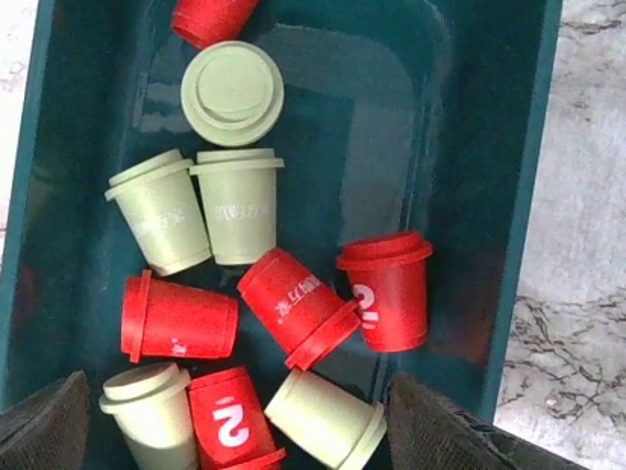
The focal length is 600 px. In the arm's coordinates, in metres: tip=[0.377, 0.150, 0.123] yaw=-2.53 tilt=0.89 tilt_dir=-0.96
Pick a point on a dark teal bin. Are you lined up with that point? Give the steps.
Dark teal bin: pixel (416, 56)
Going straight down, the gripper lands at: (233, 371)
Offset right in the image ~ 0.077 m
Offset up in the image ~ 0.131 m
Image right, in the arm's axes = (cos(yaw), sin(yaw)) = (cos(-2.53), sin(-2.53)) = (-0.819, -0.574)
Image up, in the arm's axes = (-sin(yaw), cos(yaw)) = (0.574, -0.819)
Move = offset right * image right + offset up * image up = 0.077 * (-0.819, -0.574) + 0.131 * (0.574, -0.819) = (0.012, -0.151) m
Goal = tip + move = (0.377, 0.150) + (0.012, -0.151) = (0.389, -0.001) m
Distance to move = sqrt(0.012**2 + (-0.151)**2) = 0.151 m
Lined up (within 0.02 m)? 0.151 >= 0.02, so no
